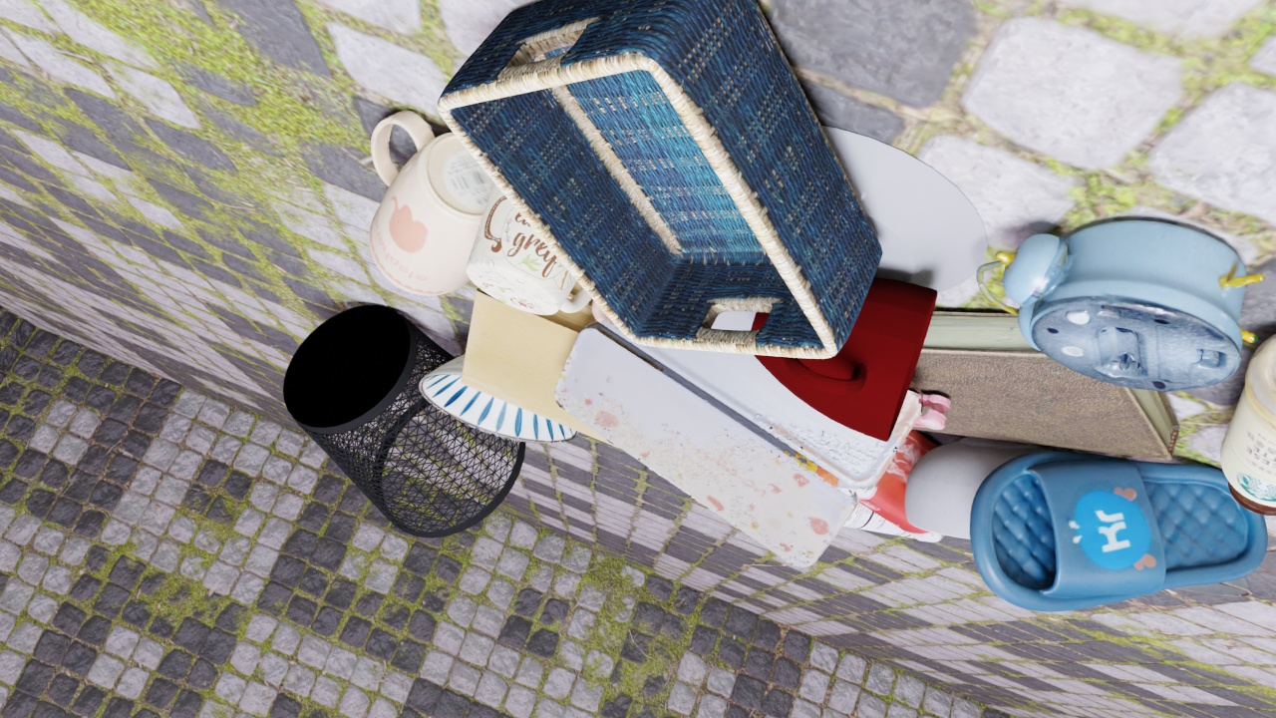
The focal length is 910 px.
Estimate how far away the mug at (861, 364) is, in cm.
50.1
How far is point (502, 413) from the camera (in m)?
0.96
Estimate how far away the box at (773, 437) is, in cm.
60.2
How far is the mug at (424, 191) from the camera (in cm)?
60.6
